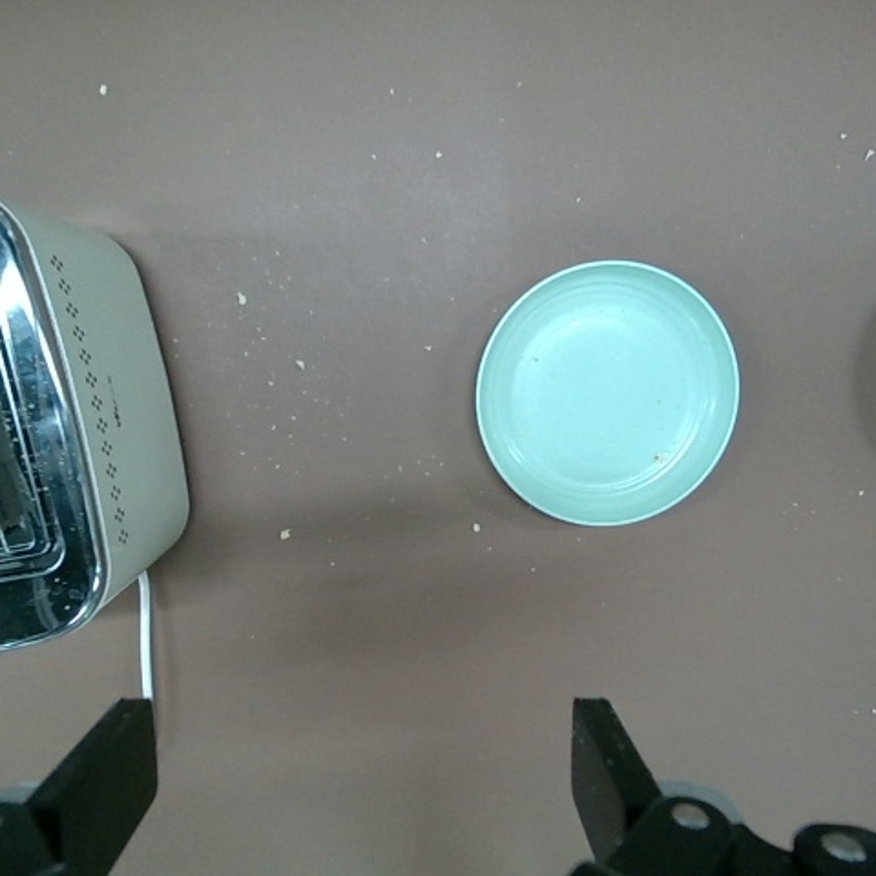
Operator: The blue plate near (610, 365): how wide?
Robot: 19.8 cm
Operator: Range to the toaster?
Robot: 35.6 cm
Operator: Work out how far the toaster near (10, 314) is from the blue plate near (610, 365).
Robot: 40.2 cm
